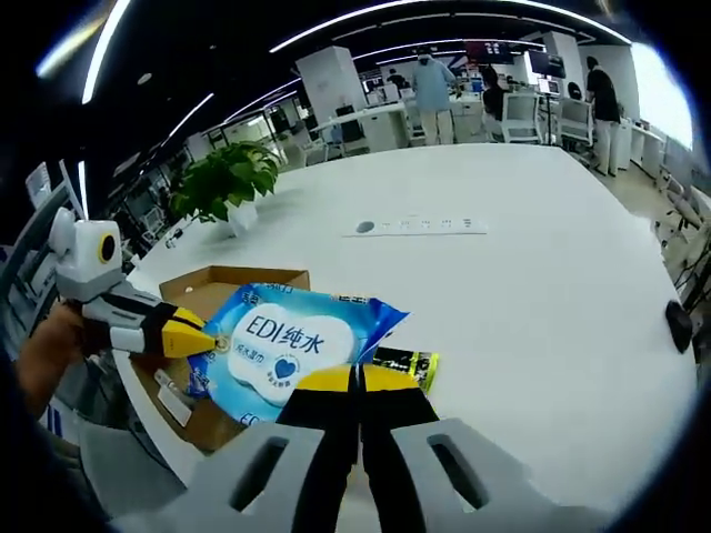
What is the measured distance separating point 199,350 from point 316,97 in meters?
5.912

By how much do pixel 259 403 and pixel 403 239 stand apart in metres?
0.369

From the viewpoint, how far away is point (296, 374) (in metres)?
0.128

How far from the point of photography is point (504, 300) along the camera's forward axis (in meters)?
0.268

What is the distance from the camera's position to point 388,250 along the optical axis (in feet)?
1.368

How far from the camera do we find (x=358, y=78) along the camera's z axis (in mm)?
4374

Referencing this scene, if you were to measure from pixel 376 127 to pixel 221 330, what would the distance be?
313.5 cm

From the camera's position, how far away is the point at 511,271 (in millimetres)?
297

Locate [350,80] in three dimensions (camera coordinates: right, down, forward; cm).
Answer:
(-13.8, -419.1, 420.8)

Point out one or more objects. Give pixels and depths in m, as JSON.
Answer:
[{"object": "power strip", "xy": [420, 227], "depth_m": 0.443}, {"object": "potted plant", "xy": [228, 180], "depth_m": 0.572}, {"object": "large white table", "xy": [533, 255], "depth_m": 0.300}]

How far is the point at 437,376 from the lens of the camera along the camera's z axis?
228mm

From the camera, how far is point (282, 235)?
1.928 feet

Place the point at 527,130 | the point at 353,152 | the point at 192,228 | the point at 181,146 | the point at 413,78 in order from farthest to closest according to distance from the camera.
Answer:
the point at 181,146 > the point at 353,152 > the point at 413,78 > the point at 527,130 > the point at 192,228

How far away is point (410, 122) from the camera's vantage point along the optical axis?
255.1 cm

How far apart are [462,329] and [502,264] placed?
13.2cm

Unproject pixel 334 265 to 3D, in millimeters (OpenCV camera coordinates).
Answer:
(-40, 7, 430)

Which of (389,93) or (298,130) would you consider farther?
(298,130)

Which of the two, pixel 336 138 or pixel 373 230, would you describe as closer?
pixel 373 230
